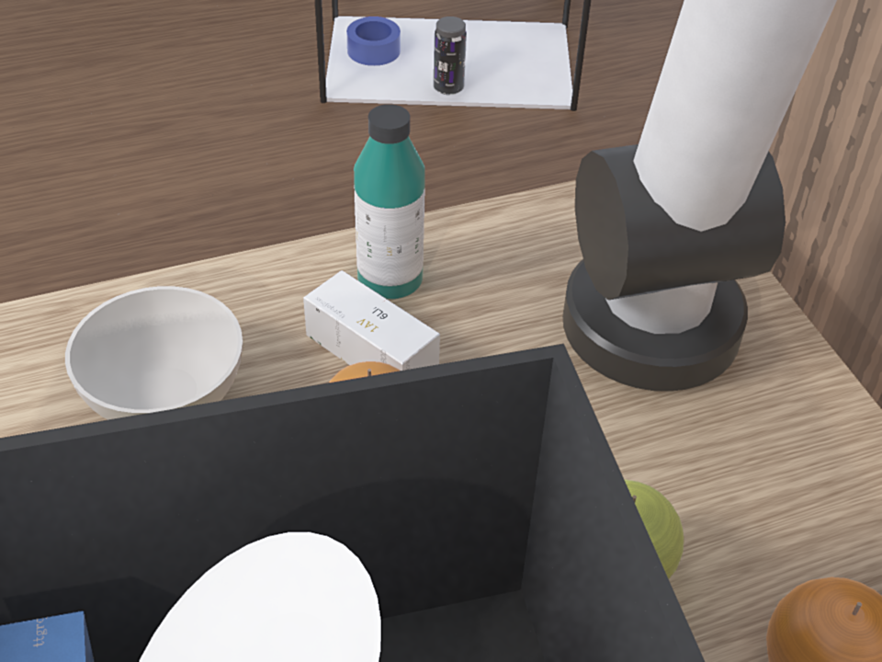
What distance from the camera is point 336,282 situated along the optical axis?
882 millimetres

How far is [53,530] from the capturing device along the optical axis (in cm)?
58.9

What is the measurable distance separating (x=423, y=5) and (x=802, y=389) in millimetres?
1930

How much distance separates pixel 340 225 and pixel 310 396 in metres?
1.54

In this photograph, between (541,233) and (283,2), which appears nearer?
(541,233)

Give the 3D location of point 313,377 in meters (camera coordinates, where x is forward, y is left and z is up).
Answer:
(0.871, 0.094, -0.034)

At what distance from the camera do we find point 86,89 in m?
2.36

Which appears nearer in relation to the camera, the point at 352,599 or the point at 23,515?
the point at 352,599

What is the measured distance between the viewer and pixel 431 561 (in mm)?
696

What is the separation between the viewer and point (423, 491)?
0.64 metres

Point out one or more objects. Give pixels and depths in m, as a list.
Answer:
- box (367,326): 0.850 m

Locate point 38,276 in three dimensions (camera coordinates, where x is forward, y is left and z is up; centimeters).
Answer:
(197.9, 67.9, 9.2)

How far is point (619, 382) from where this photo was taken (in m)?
0.87

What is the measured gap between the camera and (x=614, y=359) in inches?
33.71

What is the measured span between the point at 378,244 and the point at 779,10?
364mm

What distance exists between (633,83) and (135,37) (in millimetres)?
1056

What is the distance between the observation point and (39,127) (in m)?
2.27

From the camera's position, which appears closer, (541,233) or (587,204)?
(587,204)
